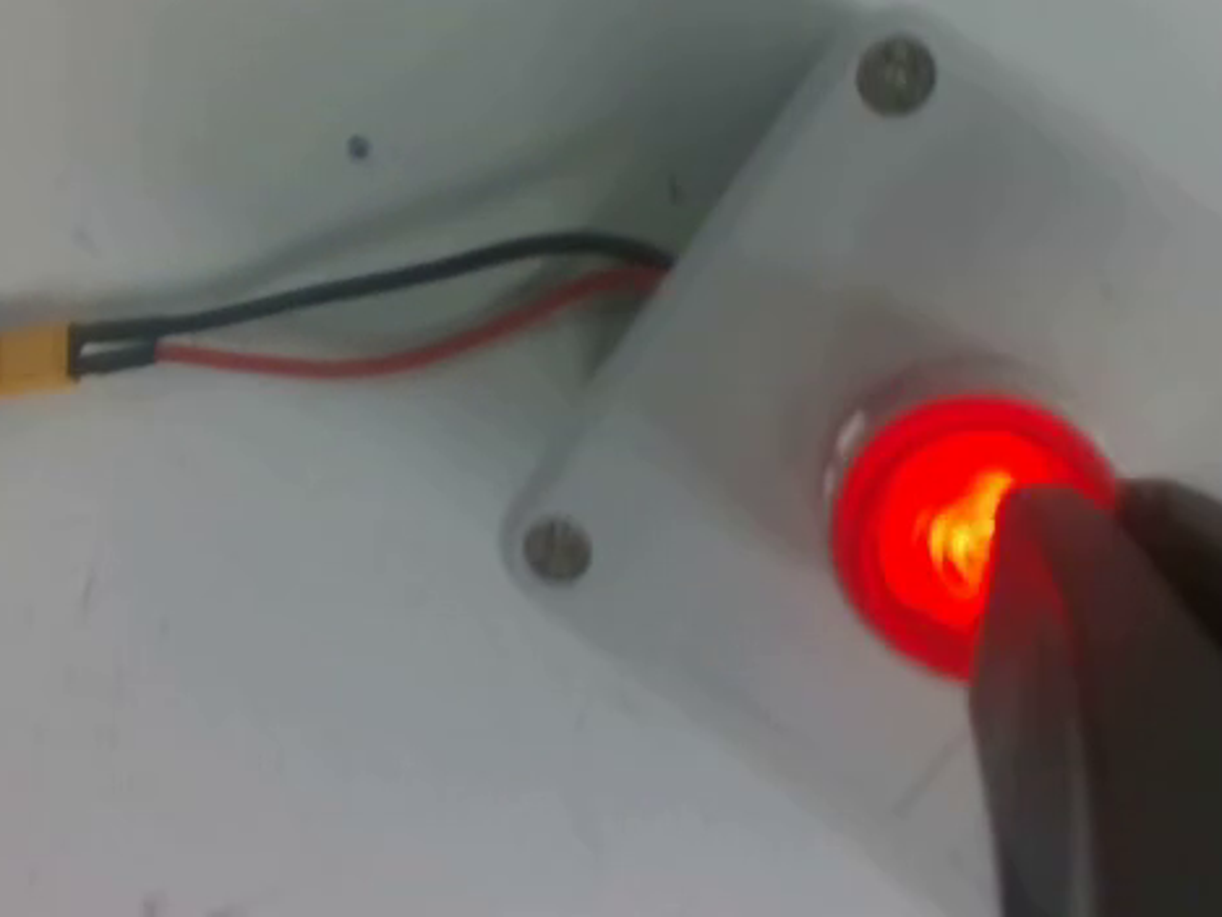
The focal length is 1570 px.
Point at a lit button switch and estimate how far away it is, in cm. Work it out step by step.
Position in the image: (920, 529)
Endpoints: (864, 621), (1040, 405)
Span in pixels = √((1040 - 864)² + (621 - 405)²) = 279 px
Real span ≈ 2.6 cm
Depth = focal length · real span / span in pixels = 1570 · 2.6 / 279 = 14.6 cm
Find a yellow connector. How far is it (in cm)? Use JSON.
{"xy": [22, 367], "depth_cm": 24.9}
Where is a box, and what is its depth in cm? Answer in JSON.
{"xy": [768, 317], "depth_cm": 16.3}
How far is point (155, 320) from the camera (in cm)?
24.7
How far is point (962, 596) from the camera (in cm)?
14.7
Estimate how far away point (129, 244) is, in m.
0.25
